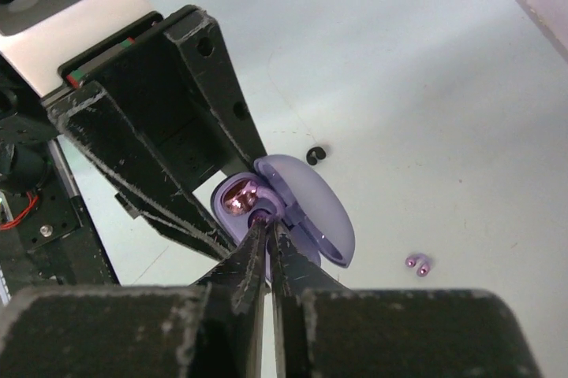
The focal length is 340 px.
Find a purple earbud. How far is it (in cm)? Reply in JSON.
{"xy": [415, 257], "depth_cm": 43.1}
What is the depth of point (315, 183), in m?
0.150
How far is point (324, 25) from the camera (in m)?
0.507
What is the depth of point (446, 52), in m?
0.500
